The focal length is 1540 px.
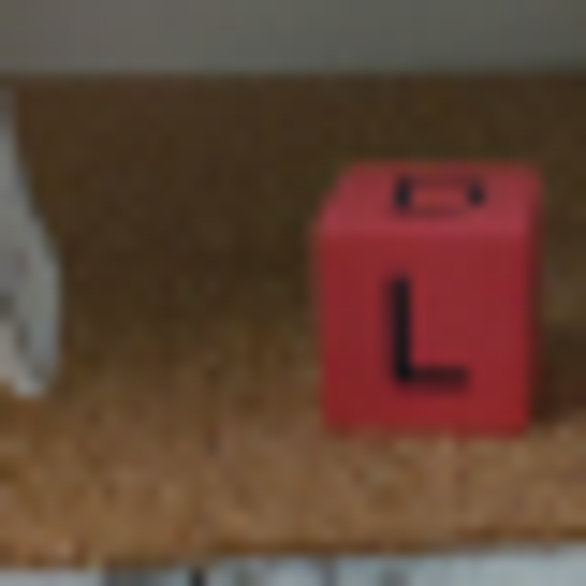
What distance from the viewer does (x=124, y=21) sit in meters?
0.510

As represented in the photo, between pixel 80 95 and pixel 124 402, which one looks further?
pixel 80 95

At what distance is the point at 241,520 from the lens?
0.751 ft

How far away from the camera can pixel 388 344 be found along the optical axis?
9.72 inches

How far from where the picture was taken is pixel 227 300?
0.312 m

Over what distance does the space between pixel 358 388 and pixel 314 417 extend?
1.3cm

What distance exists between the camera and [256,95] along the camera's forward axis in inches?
18.62

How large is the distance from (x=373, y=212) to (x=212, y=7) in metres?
0.272

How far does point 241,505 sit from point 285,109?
237 millimetres

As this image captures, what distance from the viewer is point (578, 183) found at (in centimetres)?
37.7

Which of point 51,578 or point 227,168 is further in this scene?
point 227,168

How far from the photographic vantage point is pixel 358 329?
247mm

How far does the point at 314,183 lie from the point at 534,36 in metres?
0.152

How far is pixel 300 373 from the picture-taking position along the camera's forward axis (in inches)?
10.88

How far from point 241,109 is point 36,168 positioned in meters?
0.074

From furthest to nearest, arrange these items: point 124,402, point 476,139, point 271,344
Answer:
point 476,139 → point 271,344 → point 124,402

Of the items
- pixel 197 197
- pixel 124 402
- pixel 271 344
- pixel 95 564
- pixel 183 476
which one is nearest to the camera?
pixel 95 564

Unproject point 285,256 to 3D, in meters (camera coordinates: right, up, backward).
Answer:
(-0.002, 0.008, -0.336)

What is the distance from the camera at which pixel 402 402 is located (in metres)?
0.250

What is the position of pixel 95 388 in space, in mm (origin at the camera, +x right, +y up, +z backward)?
(-34, -17, -275)

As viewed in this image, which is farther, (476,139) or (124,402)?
(476,139)

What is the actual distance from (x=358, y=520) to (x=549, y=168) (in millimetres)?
185

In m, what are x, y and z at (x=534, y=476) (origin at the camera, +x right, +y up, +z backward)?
(0.037, -0.029, -0.236)
